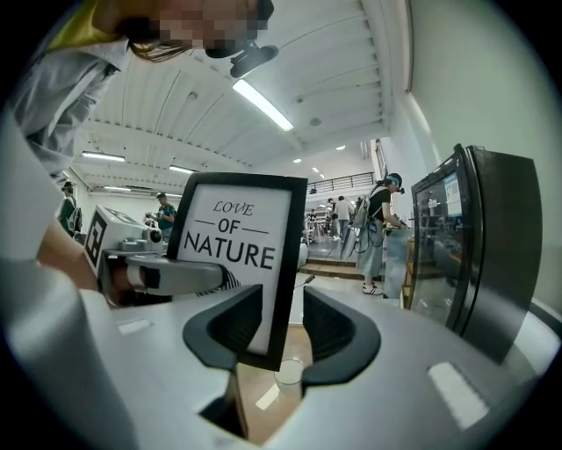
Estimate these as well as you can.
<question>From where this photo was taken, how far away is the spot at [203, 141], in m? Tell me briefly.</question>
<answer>Relative to the camera, the spot at [203, 141] sits at a depth of 2.48 m.</answer>
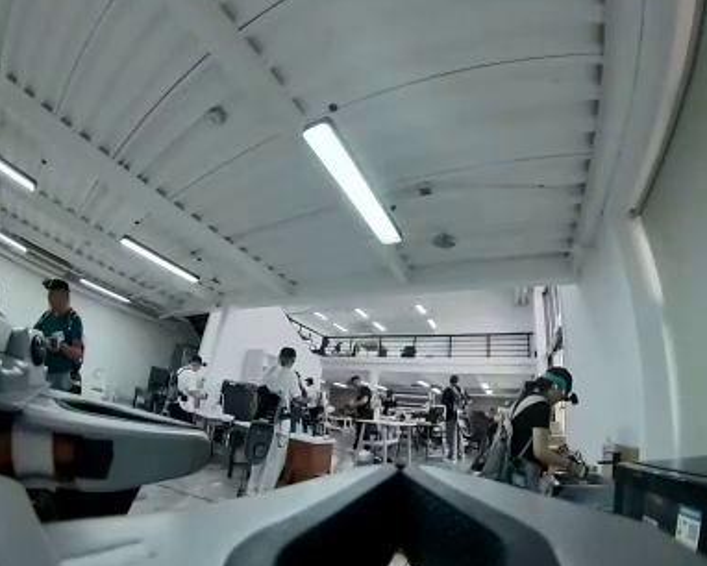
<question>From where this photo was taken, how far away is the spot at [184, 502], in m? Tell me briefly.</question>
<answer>Relative to the camera, the spot at [184, 502] sits at a depth of 2.01 m.</answer>
